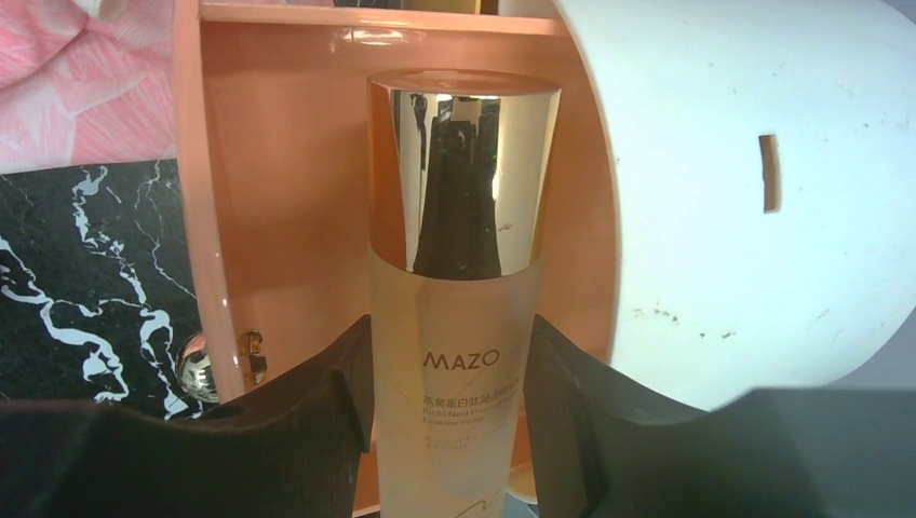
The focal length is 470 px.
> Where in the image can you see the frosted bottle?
(x=462, y=216)
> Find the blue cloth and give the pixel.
There isn't a blue cloth in this view.
